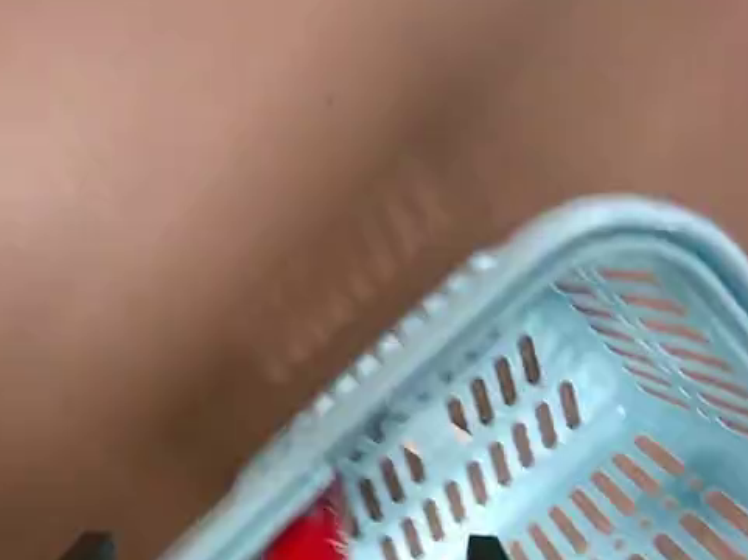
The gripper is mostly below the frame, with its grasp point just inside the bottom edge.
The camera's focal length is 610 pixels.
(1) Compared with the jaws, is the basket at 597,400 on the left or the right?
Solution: Right.
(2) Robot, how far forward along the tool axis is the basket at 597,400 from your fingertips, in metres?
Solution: 0.271 metres.
